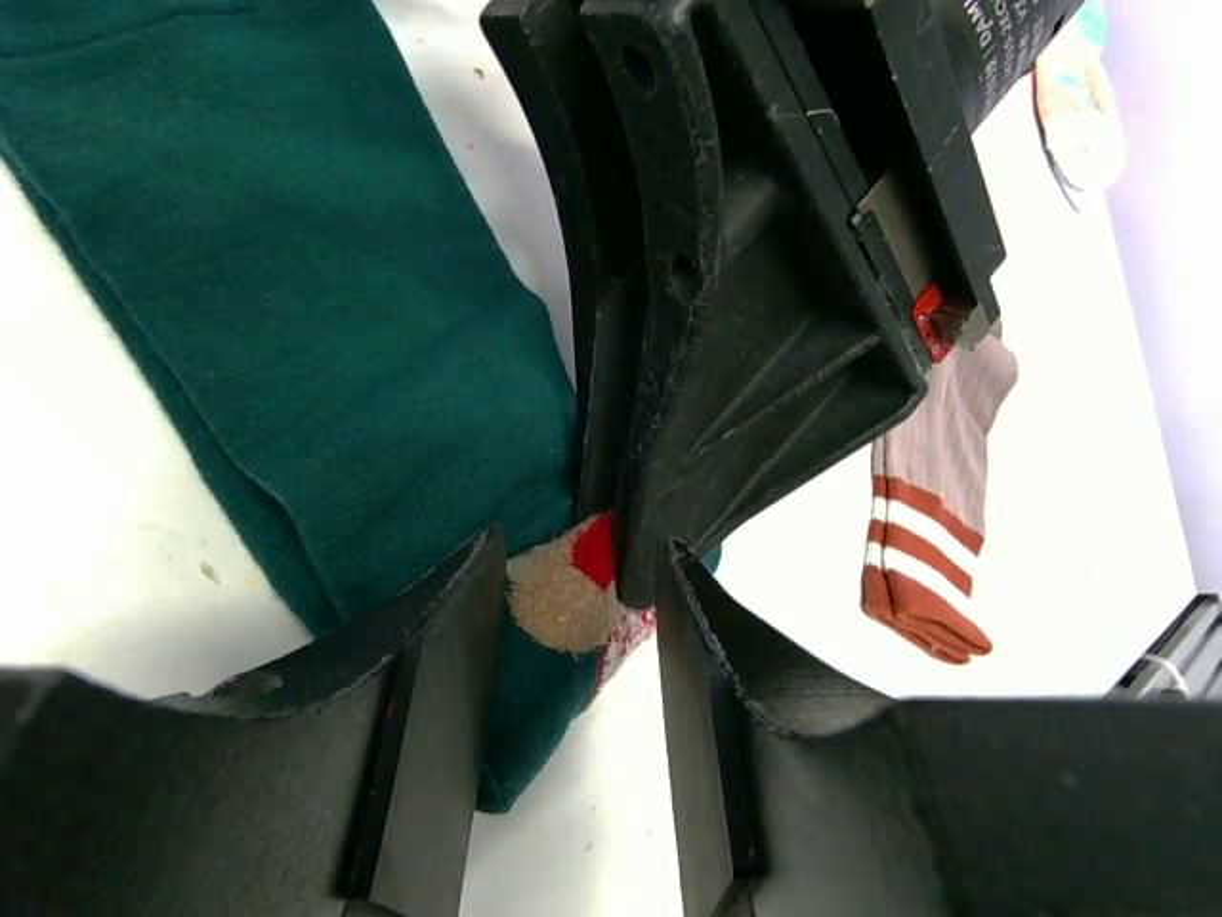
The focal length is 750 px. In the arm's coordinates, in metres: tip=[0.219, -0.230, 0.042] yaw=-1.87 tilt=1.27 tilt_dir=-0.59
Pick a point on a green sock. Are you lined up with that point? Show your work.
Green sock: at (235, 167)
Going straight down, the gripper lands at: (535, 559)
Error right in the picture ≈ -0.066 m
Error up in the picture ≈ 0.073 m
Picture right, in the arm's axes = (cos(yaw), sin(yaw)) = (cos(-1.87), sin(-1.87)) = (-0.295, -0.956)
Picture up, in the arm's axes = (-sin(yaw), cos(yaw)) = (0.956, -0.295)
Move = error right * picture right + error up * picture up = -0.066 * (-0.295, -0.956) + 0.073 * (0.956, -0.295) = (0.089, 0.042) m
Goal = tip + move = (0.219, -0.230) + (0.089, 0.042) = (0.308, -0.188) m
Distance to move = sqrt(0.089^2 + 0.042^2) = 0.098 m
Lined up (within 0.02 m)? 0.098 >= 0.02, so no
